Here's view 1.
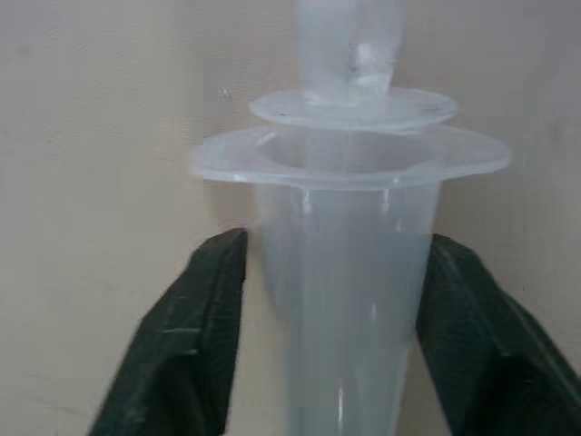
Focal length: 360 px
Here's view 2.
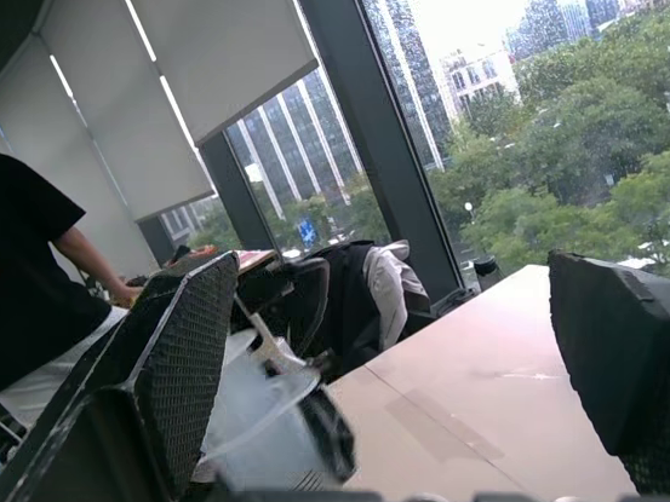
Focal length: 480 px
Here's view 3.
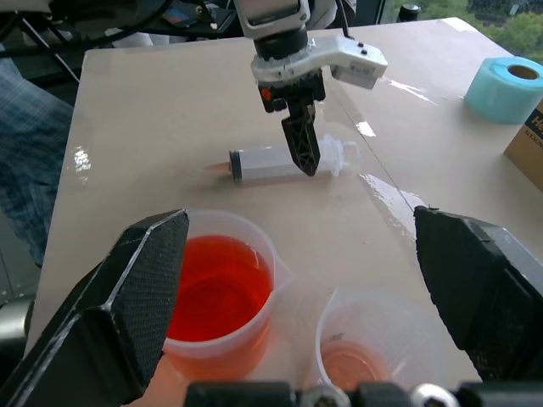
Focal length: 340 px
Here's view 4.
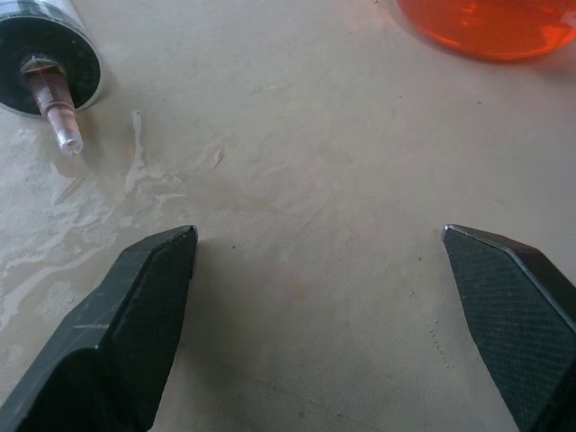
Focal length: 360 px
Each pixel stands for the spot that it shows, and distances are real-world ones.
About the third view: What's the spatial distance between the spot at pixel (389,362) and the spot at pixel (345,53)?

24.4cm

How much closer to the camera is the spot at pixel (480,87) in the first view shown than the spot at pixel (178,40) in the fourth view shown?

6.9cm

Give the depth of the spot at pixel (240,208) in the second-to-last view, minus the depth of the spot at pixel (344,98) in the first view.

28.0cm

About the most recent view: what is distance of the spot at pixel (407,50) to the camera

15.1cm

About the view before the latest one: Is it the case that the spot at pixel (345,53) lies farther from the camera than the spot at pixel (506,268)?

yes

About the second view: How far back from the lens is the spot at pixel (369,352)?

102.1cm

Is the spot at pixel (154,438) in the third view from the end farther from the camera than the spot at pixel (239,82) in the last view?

no

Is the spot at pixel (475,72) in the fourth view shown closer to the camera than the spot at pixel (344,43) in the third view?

yes

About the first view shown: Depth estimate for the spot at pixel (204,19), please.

8.7cm

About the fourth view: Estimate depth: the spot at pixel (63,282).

9.5cm

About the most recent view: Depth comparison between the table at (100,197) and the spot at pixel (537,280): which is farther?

the table at (100,197)

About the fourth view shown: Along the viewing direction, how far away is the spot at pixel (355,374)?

8.7cm

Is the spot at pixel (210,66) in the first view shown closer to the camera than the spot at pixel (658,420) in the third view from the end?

no

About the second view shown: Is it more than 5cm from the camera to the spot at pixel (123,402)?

yes

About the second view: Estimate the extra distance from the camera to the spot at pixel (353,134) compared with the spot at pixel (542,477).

102.6cm

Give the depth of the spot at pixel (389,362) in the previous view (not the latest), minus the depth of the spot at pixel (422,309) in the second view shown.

-94.9cm

